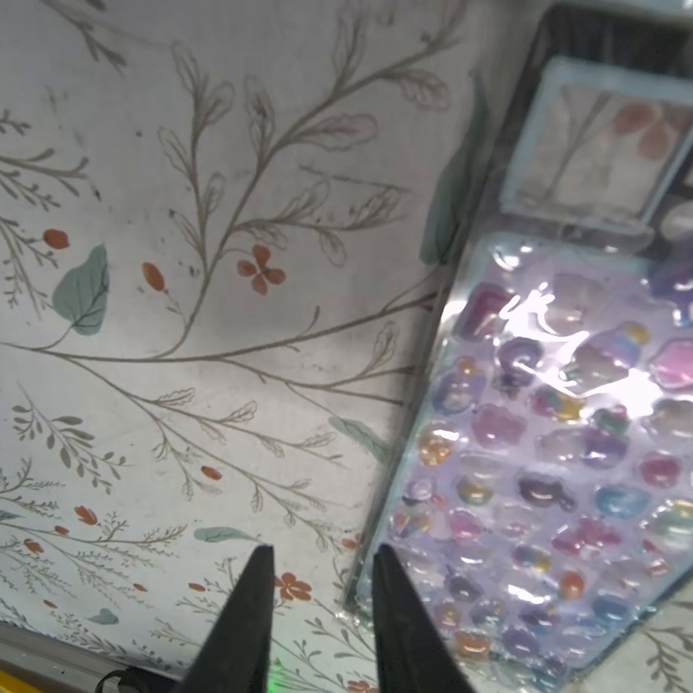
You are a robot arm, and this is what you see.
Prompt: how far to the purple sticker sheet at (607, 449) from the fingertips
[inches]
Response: 3.1

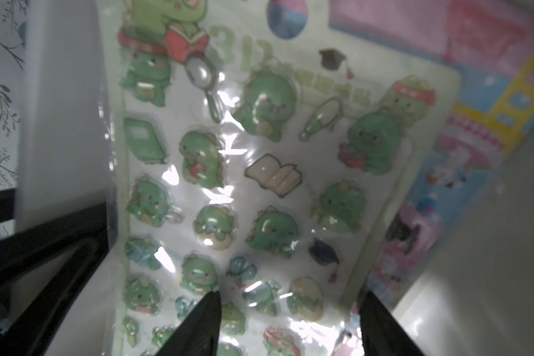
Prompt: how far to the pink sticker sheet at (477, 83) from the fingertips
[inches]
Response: 3.7

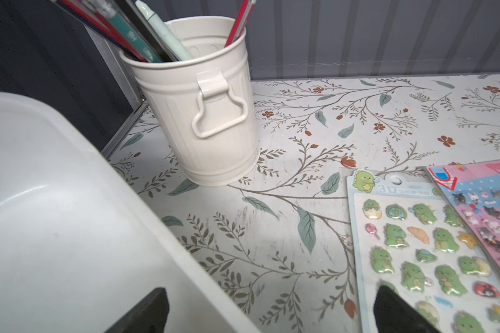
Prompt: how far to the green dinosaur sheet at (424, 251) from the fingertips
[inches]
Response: 5.3

